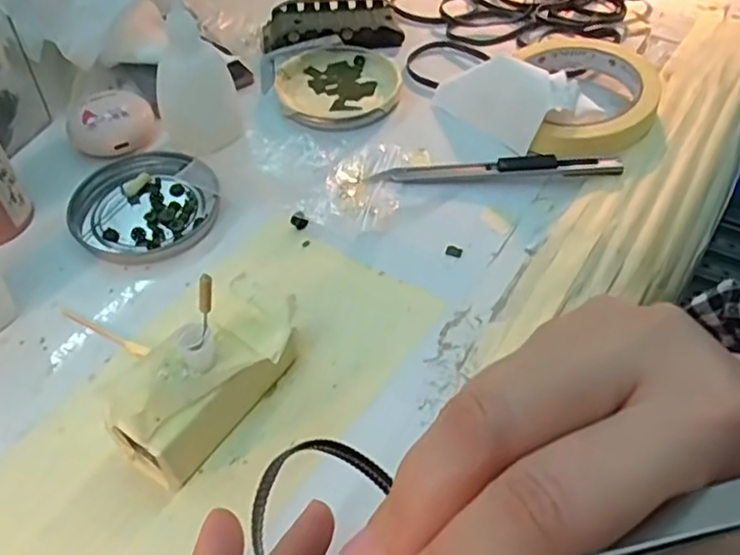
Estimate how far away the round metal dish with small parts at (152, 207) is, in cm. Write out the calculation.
Edges: (66, 209), (218, 209)
Physical size across the line of sight: about 8.4 cm
Size in pixels = 218 - 66 = 152 px
Focal length: about 650 px
Distance = focal length * physical size / size in pixels = 650 * 8.4 / 152 = 35.9 cm
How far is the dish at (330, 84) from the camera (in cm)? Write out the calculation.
Edges: (274, 88), (401, 84)
Physical size across the line of sight: about 8.3 cm
Size in pixels = sqrt((401 - 274)^2 + (88 - 84)^2) = 127 px
Distance = focal length * physical size / size in pixels = 650 * 8.3 / 127 = 42.5 cm
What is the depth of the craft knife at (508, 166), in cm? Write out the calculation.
Edges: (376, 173), (623, 163)
Physical size across the line of sight: about 13.9 cm
Size in pixels = sqrt((623 - 376)^2 + (173 - 163)^2) = 247 px
Distance = focal length * physical size / size in pixels = 650 * 13.9 / 247 = 36.6 cm
